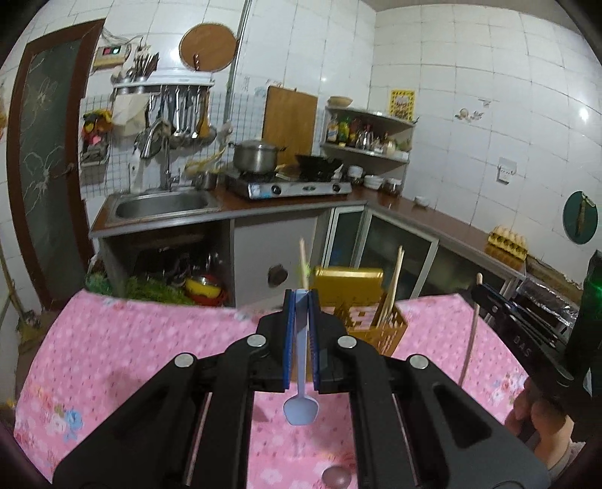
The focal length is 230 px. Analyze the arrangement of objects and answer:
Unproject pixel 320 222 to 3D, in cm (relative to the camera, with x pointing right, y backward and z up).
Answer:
(11.3, -137.3, 10.3)

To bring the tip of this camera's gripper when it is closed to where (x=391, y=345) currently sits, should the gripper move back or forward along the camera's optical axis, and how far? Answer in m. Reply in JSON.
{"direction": "forward", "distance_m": 0.161}

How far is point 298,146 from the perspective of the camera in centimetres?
163.6

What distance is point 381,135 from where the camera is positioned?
5.657ft

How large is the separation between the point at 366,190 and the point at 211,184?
1.15 meters

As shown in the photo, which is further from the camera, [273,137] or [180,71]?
[273,137]

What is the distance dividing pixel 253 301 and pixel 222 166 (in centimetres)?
85.2

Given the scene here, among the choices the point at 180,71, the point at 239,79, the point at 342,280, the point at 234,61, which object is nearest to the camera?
the point at 342,280

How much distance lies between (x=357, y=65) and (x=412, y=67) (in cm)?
50.5

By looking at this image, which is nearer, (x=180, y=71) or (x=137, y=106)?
(x=137, y=106)

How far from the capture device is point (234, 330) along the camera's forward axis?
39.3cm

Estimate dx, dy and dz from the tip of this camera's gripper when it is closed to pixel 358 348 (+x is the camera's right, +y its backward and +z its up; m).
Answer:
(0.021, 0.057, -0.003)

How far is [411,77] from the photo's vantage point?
1.46 metres

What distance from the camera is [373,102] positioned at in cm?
184.0

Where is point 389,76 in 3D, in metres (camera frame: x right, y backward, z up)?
(0.807, -1.627, 1.494)

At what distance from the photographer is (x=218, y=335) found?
373mm

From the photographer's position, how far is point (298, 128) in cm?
157.3

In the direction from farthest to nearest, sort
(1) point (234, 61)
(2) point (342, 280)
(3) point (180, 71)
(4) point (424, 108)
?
1. (4) point (424, 108)
2. (1) point (234, 61)
3. (3) point (180, 71)
4. (2) point (342, 280)

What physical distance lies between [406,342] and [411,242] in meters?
0.99

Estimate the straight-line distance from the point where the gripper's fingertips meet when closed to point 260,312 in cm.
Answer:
34.5

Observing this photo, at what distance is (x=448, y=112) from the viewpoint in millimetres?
1325

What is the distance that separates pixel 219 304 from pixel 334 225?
0.80m

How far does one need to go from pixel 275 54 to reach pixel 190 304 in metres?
1.65

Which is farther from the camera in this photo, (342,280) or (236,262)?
(236,262)

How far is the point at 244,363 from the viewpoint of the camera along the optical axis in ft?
0.21

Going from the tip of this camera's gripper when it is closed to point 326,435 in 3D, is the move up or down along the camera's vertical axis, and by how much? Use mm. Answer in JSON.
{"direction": "down", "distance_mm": 230}

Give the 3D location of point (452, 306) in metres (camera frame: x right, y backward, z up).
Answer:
(0.412, -0.516, -0.182)
